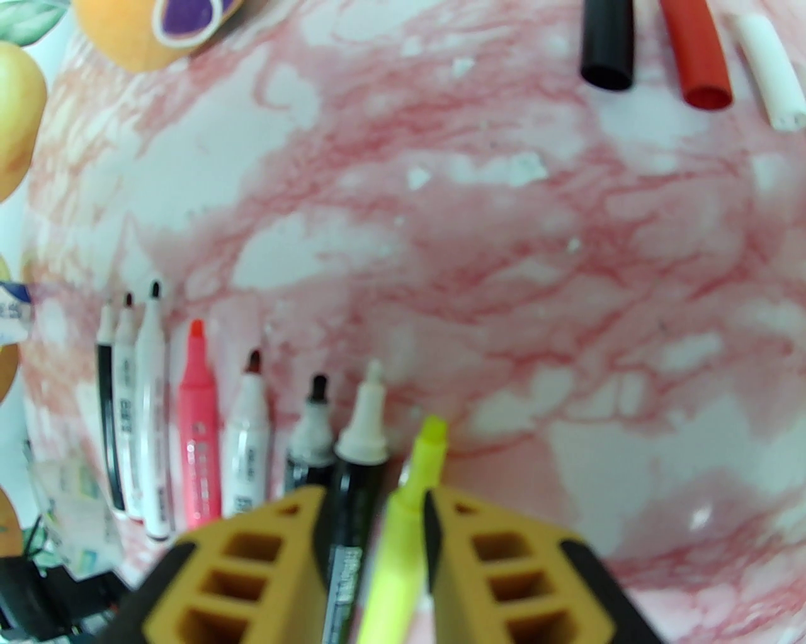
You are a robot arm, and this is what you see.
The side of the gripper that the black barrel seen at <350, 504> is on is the left.
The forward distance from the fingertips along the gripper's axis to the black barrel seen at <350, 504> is 13 mm.
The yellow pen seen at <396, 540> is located 23 mm from the end effector's fingertips.
